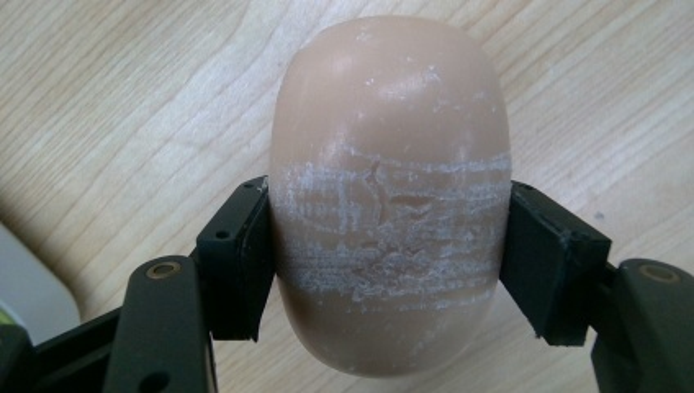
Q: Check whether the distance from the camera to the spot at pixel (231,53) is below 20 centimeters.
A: Yes
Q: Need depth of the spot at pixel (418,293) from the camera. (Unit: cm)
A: I'd say 7.2 centimeters.
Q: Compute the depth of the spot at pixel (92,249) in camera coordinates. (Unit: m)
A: Somewhere near 0.126 meters.
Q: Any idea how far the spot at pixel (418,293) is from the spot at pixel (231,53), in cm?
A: roughly 9.0 centimeters
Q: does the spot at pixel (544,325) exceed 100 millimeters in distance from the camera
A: No
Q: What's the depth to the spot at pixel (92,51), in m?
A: I'd estimate 0.110 meters.
